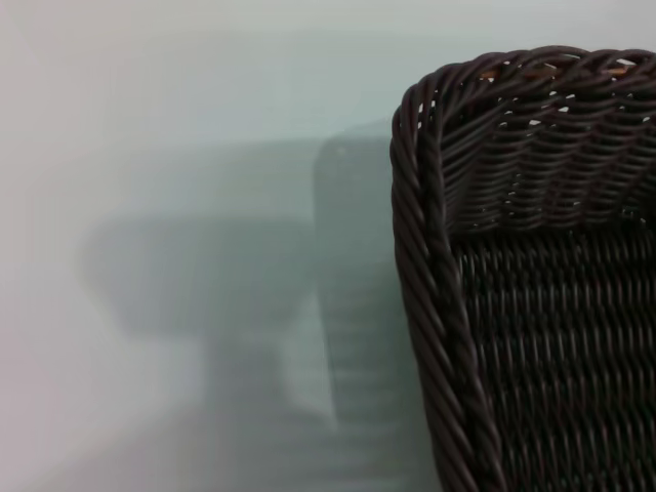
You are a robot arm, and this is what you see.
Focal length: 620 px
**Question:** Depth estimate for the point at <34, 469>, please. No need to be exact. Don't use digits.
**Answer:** two hundred fifty-three millimetres

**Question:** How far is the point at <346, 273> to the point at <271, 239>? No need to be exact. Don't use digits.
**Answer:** forty-one millimetres

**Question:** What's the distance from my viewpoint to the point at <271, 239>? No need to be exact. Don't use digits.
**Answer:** three hundred five millimetres

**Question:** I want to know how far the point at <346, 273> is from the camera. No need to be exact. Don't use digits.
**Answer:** three hundred five millimetres

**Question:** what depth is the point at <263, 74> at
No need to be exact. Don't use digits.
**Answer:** three hundred forty millimetres

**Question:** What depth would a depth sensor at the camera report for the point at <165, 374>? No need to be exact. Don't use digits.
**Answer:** two hundred seventy-three millimetres

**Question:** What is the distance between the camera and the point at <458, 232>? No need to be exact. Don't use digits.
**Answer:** two hundred ninety-seven millimetres

